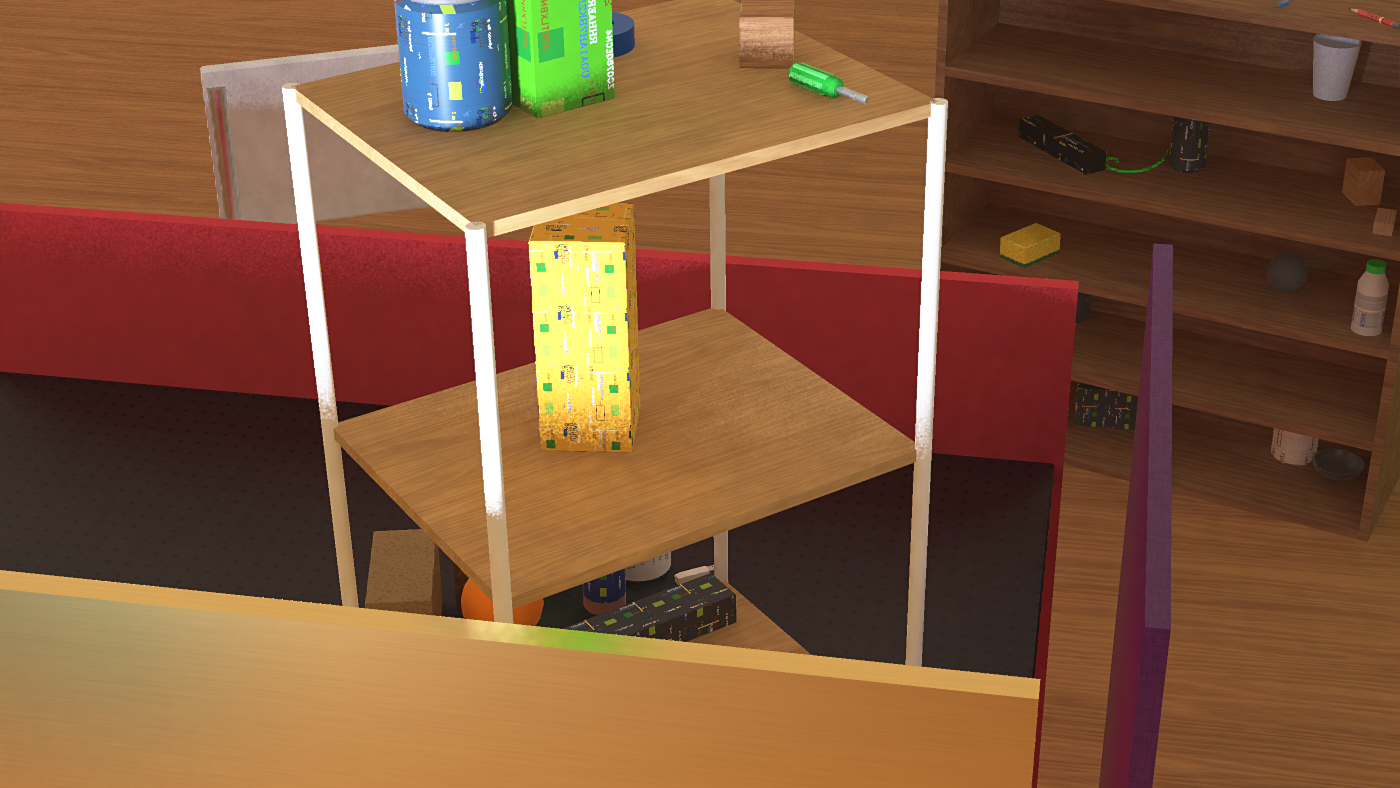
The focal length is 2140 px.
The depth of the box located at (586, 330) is 1.8 m.
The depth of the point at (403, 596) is 2.0 m.
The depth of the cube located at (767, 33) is 1.7 m.
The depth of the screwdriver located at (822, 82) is 1.7 m.
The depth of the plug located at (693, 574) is 2.2 m.
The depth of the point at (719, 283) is 2.0 m.
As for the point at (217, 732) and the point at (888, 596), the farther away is the point at (888, 596).
